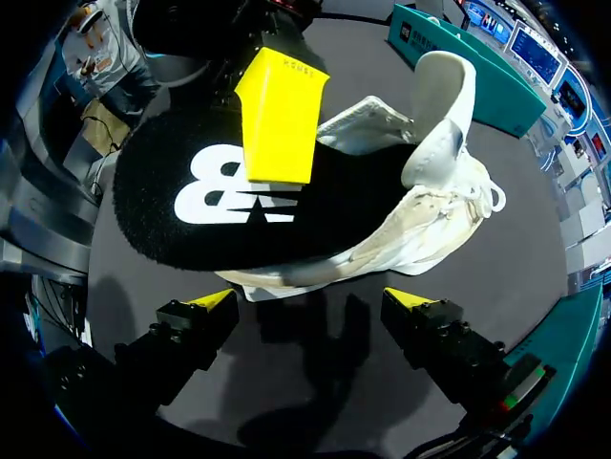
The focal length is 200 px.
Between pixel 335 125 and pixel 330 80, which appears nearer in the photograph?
pixel 335 125

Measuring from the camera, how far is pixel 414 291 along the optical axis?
0.17 metres

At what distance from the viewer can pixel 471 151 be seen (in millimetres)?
235

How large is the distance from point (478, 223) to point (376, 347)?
0.15 meters

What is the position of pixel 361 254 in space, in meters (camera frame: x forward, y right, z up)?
(0.093, 0.025, -0.016)

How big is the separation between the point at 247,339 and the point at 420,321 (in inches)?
5.89

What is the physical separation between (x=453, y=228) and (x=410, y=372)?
0.14 meters

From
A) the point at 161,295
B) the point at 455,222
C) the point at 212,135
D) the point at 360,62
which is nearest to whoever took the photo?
the point at 212,135

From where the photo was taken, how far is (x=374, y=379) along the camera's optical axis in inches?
5.47

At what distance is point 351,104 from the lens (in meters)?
0.26

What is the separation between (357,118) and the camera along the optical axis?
10.3 cm

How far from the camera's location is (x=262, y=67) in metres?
0.05

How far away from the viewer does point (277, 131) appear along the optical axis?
0.06 meters

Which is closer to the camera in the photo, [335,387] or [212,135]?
[212,135]

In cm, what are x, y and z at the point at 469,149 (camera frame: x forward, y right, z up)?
(23.6, 25.7, 11.3)

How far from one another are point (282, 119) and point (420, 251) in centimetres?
12.9

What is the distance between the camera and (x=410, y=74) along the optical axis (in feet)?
1.01
